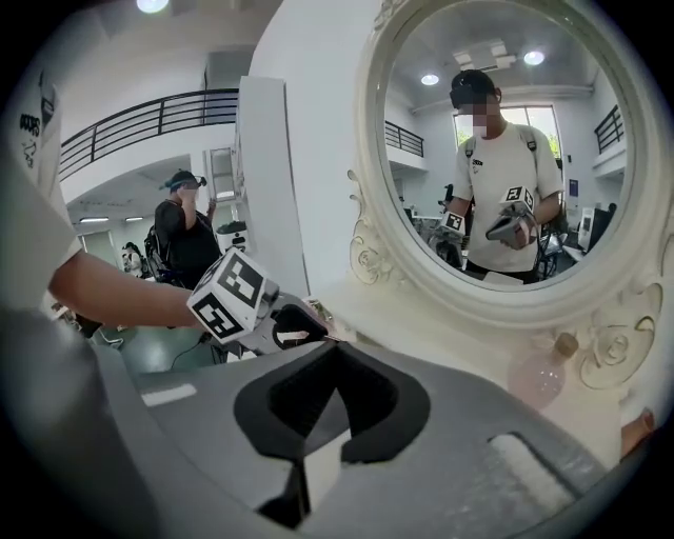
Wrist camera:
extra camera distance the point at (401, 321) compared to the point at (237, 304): 6.7 in.
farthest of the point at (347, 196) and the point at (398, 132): The point at (398, 132).
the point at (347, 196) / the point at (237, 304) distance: 15.5 in.
